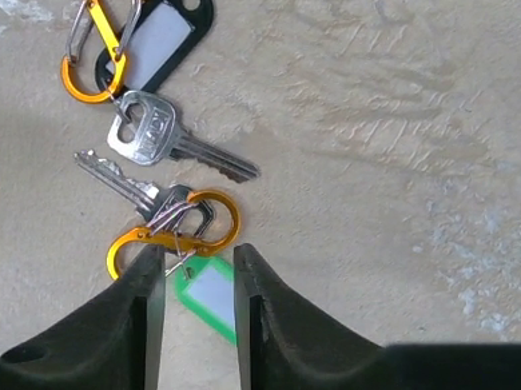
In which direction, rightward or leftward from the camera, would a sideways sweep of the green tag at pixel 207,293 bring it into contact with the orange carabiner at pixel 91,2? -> leftward
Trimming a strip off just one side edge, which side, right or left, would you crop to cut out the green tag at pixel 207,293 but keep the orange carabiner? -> right
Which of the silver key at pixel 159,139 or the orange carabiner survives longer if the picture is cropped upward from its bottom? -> the orange carabiner
